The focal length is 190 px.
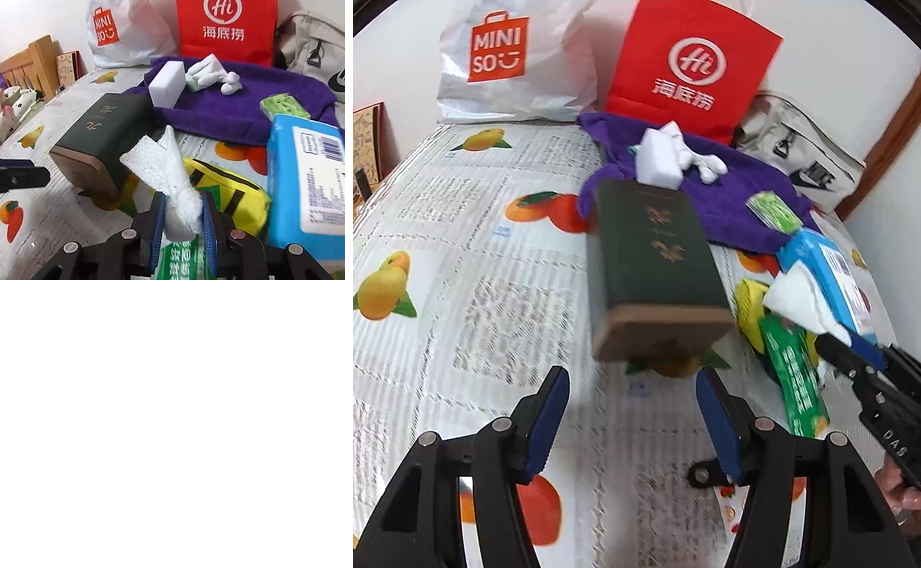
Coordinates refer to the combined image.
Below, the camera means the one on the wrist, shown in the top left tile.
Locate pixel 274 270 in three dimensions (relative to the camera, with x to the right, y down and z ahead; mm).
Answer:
(42, 55, 58)

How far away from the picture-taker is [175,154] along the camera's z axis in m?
0.14

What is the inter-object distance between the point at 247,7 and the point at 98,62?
1.418ft

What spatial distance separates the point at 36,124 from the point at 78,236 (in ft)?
0.97

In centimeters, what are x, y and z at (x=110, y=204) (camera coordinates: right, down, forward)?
(-6.9, 7.1, 19.6)

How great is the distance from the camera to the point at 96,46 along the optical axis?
45.5 centimetres

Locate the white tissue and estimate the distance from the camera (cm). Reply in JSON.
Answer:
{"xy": [170, 173], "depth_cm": 12.6}

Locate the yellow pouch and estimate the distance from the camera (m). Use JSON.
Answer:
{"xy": [228, 189], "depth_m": 0.166}

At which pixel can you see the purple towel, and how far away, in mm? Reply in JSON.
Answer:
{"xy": [241, 104], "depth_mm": 301}

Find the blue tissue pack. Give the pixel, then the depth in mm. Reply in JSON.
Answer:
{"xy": [316, 186], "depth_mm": 119}

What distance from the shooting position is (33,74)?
867mm

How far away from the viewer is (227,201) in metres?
0.16

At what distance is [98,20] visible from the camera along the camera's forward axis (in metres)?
0.39

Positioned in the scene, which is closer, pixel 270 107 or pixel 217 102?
pixel 270 107

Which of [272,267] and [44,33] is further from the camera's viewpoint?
[44,33]

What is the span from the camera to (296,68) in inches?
13.22

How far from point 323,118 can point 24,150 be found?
52.1 cm

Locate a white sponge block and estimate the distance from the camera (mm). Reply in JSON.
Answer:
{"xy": [167, 86], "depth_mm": 272}

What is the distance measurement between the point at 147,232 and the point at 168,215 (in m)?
0.03

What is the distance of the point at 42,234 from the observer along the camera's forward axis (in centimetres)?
16.6

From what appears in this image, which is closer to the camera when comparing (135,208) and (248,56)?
(135,208)

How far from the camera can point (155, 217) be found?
91mm
